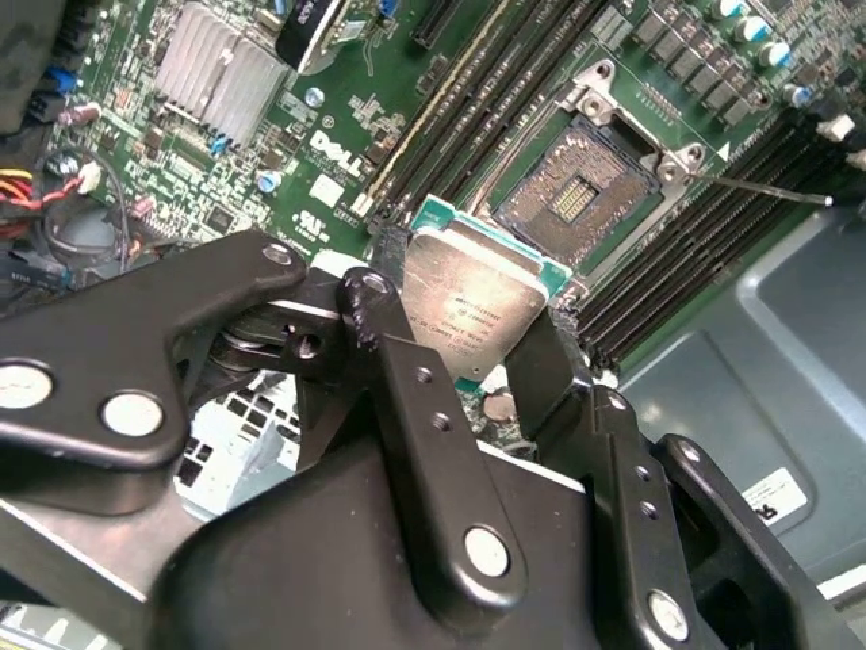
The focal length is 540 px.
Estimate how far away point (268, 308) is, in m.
0.10
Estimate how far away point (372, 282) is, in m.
0.11
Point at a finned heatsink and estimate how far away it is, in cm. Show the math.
Pixel: (218, 75)
Endpoints: (188, 113), (242, 38)
Span in pixels = √((242 − 188)² + (113 − 38)²) = 92 px
Real span ≈ 4.1 cm
Distance from the camera = focal length × real span / span in pixels = 540 × 4.1 / 92 = 24.1 cm
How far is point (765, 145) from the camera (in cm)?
23.2
